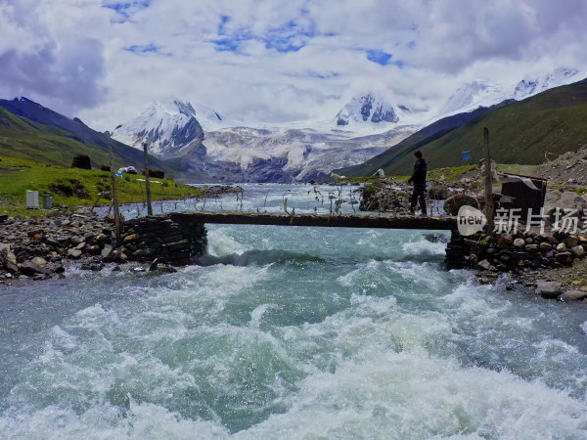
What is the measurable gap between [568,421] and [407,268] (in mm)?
12745

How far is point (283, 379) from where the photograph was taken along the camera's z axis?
36.2 feet

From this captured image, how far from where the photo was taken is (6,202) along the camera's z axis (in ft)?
122

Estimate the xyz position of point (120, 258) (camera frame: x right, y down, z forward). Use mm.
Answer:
(-8778, 1968, 23031)

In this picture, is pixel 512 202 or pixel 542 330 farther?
pixel 512 202

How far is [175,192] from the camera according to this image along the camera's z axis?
245ft

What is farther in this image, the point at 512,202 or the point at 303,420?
the point at 512,202

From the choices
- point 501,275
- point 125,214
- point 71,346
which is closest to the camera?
point 71,346

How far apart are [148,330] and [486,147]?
17.0 m

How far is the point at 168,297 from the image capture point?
1744 centimetres

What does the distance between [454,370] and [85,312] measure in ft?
39.2

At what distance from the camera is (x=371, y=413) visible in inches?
373

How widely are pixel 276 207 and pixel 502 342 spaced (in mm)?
45221

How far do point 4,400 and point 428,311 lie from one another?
12.2 meters

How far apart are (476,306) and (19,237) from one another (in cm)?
2257

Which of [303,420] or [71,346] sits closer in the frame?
[303,420]

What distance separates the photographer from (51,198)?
39.3 meters

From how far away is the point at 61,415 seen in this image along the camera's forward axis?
9487 millimetres

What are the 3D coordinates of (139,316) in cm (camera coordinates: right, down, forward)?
(-519, 325, 1527)

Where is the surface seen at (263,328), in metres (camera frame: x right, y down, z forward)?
(-0.93, 3.35, 14.13)

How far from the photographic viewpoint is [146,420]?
9328 mm

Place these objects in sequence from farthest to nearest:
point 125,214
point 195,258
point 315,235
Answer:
point 125,214 > point 315,235 > point 195,258

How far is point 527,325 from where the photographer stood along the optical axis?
544 inches
